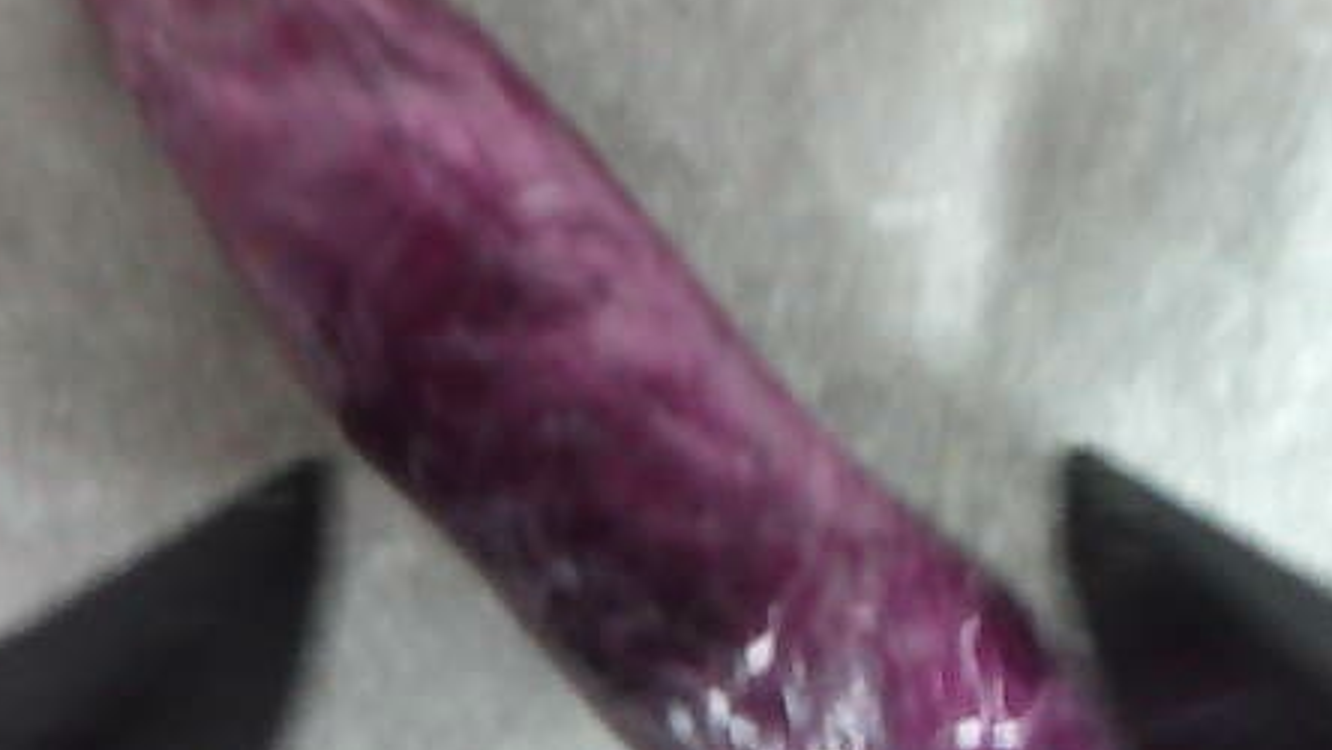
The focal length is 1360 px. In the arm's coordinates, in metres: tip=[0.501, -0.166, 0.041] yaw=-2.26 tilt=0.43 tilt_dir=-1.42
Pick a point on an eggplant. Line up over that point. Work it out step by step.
Eggplant: at (586, 400)
Going straight down, the gripper lands at: (694, 493)
Gap right in the picture ≈ -0.014 m
Gap up in the picture ≈ 0.012 m
Picture right, in the arm's axes = (cos(yaw), sin(yaw)) = (cos(-2.26), sin(-2.26)) = (-0.636, -0.772)
Picture up, in the arm's axes = (-sin(yaw), cos(yaw)) = (0.772, -0.636)
Move = gap right * picture right + gap up * picture up = -0.014 * (-0.636, -0.772) + 0.012 * (0.772, -0.636) = (0.018, 0.003) m
Goal = tip + move = (0.501, -0.166) + (0.018, 0.003) = (0.519, -0.163) m
Distance to move = sqrt(0.018^2 + 0.003^2) = 0.018 m
Lined up before moving (within 0.02 m)? 0.018 < 0.02, so yes
